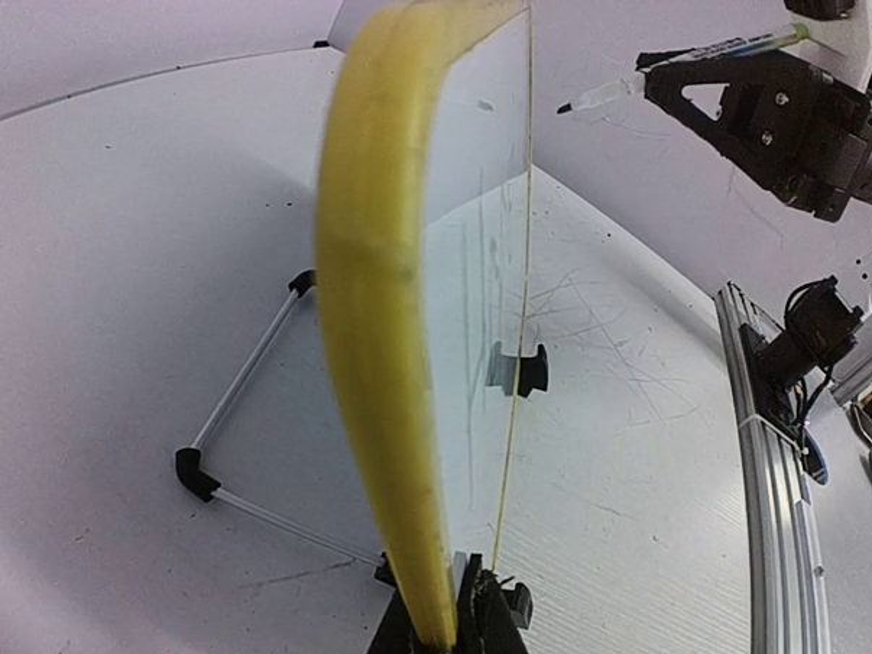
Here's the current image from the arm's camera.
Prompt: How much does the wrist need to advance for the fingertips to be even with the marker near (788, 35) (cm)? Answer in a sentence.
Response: The along-axis distance from the fingertips to the marker near (788, 35) works out to 14.6 centimeters.

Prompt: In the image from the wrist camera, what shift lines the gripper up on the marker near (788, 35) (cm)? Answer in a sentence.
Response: The alignment correction needed for the marker near (788, 35) in the end effector's frame is 15.8 centimeters to the right and 14.5 centimeters up.

